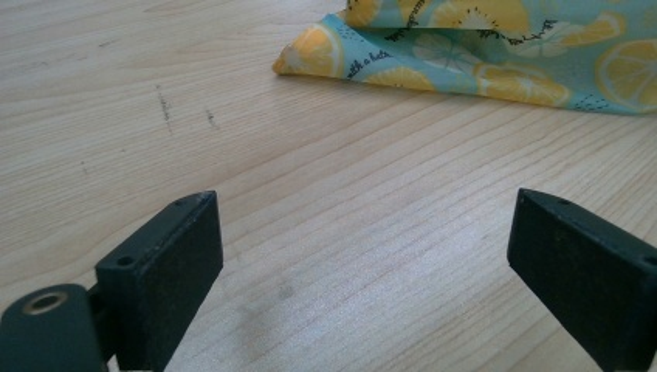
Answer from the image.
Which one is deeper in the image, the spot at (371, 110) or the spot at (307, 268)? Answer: The spot at (371, 110)
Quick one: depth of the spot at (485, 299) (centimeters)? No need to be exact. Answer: 13 centimetres
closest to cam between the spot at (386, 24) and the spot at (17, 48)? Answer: The spot at (386, 24)
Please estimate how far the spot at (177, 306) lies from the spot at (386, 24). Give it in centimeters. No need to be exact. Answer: 16 centimetres
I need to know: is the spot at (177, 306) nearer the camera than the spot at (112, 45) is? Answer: Yes
